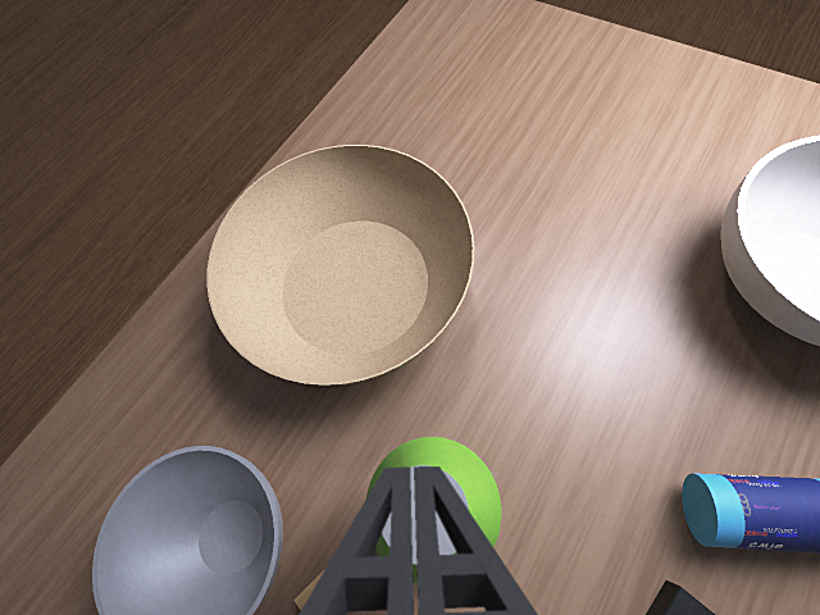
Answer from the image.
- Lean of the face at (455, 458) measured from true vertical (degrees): 25 deg
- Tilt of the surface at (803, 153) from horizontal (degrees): 86 deg
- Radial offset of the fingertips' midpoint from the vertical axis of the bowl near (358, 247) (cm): 18.1 centimeters
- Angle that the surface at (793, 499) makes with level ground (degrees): 23 deg
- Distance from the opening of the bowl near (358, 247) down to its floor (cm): 5.8 centimeters
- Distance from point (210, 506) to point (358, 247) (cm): 23.7 centimeters
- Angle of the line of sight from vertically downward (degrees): 23 deg
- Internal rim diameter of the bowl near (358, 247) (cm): 20.2 centimeters
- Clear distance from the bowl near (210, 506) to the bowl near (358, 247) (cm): 5.4 centimeters
